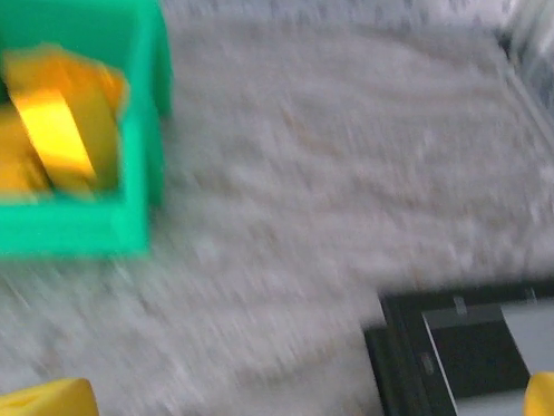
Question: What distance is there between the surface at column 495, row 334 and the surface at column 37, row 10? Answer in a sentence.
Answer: distance from the surface at column 495, row 334 to the surface at column 37, row 10 is roughly 34.2 cm

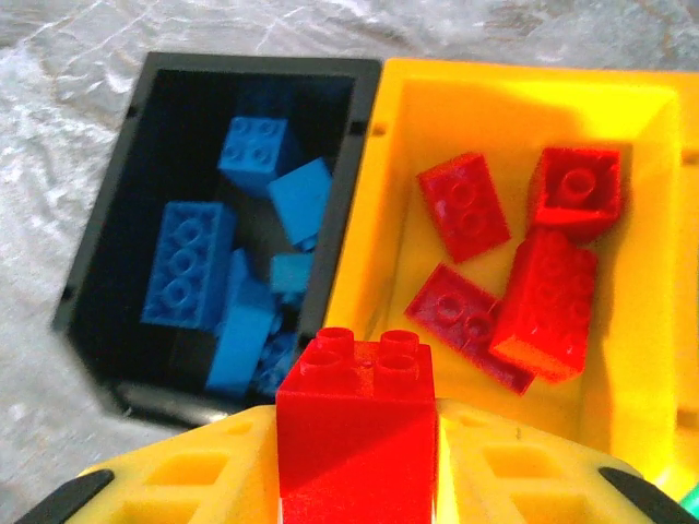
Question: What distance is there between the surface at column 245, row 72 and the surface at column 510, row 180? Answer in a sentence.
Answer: distance from the surface at column 245, row 72 to the surface at column 510, row 180 is roughly 14.4 cm

